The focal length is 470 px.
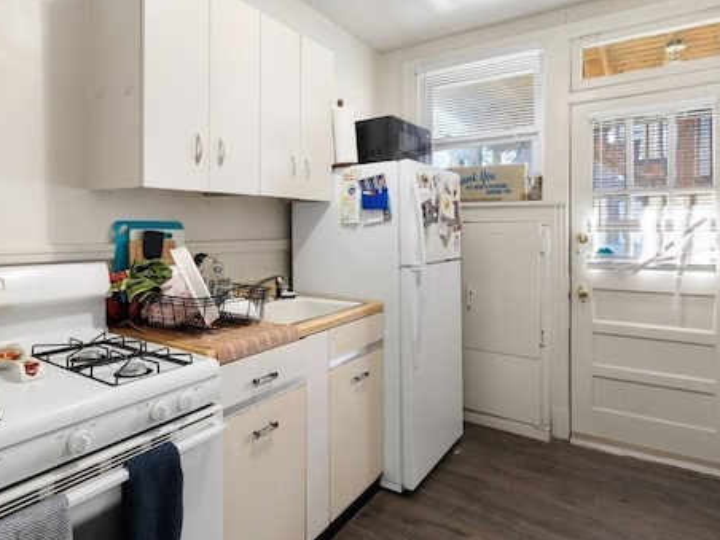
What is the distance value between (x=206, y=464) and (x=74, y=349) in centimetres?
55

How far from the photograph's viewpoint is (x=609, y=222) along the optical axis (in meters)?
2.77

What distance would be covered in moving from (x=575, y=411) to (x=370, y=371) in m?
1.50

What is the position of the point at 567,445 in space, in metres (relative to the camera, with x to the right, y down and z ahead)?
(1.24, 1.05, 2.89)

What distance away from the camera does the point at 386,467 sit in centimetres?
233

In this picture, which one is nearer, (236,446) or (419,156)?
(236,446)

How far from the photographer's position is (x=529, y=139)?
9.97 feet

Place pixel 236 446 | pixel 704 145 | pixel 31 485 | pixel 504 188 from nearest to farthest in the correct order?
pixel 31 485 → pixel 236 446 → pixel 704 145 → pixel 504 188

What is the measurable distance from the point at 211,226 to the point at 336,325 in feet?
2.48

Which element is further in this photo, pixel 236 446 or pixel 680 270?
pixel 680 270

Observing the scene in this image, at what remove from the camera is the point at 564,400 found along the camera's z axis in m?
2.94

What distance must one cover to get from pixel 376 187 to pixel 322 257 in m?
0.47

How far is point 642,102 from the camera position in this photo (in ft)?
8.71

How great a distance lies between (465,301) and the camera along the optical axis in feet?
10.3

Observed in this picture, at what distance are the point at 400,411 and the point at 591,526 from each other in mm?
928

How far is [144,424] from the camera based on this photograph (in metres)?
1.10

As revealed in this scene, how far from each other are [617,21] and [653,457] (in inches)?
96.7

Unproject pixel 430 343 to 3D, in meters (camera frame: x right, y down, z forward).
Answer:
(0.36, 0.37, 2.41)

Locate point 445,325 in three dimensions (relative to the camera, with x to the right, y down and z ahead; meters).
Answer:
(0.46, 0.30, 2.57)

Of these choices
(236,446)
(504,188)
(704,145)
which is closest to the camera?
(236,446)

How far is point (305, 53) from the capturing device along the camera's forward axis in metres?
2.15

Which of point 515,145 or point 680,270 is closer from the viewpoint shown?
point 680,270

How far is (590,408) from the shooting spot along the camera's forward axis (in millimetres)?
2884
